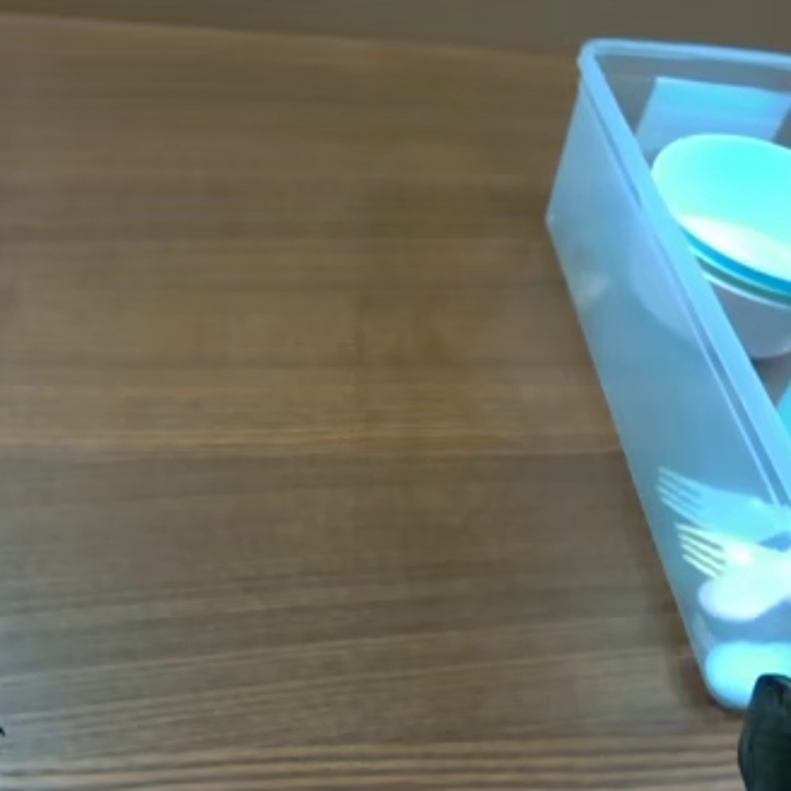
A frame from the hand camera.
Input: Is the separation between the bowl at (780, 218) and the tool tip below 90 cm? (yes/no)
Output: Yes
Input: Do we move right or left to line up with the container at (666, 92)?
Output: right
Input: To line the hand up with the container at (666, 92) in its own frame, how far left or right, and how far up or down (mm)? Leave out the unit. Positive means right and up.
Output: 152, 55
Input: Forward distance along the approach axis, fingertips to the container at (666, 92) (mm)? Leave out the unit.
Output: 366
